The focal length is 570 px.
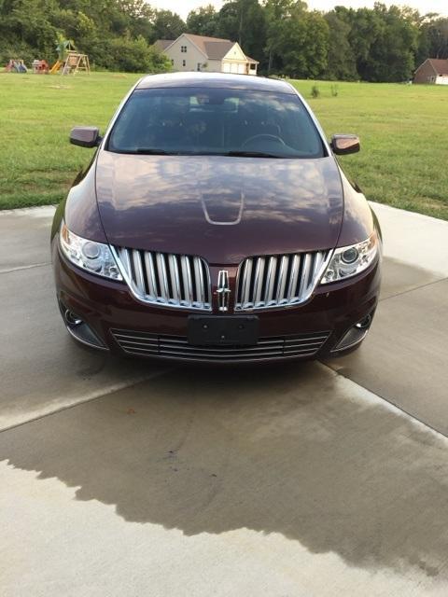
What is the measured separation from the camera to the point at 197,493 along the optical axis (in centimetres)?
229

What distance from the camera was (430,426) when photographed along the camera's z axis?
2775mm

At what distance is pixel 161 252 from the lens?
2.59 metres

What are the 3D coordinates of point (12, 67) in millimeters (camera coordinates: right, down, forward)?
(-15627, -17076, 41875)

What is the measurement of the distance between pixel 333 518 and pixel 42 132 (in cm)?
1071

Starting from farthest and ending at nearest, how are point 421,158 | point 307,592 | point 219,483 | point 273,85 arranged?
point 421,158 > point 273,85 > point 219,483 > point 307,592

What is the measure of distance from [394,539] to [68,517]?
1.23m

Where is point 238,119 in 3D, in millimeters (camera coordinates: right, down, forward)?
(106, -1304, 4133)

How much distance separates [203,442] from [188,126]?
2.38 meters

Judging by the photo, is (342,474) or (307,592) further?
(342,474)

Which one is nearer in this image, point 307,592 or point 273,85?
point 307,592

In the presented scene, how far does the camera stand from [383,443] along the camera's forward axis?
263cm

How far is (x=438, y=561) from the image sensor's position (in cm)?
204

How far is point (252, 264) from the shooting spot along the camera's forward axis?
8.55 feet

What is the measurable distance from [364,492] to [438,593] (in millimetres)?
485

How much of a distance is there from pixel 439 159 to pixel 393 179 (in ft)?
7.82

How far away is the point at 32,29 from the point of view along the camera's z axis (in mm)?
53094

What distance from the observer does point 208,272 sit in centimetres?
256

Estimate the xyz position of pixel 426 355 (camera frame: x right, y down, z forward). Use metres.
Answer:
(1.23, 0.35, 3.44)

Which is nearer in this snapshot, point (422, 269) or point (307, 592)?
point (307, 592)

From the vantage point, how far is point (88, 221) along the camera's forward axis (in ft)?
9.30

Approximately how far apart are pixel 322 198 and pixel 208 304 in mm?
992

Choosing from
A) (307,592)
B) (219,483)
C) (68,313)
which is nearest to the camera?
(307,592)
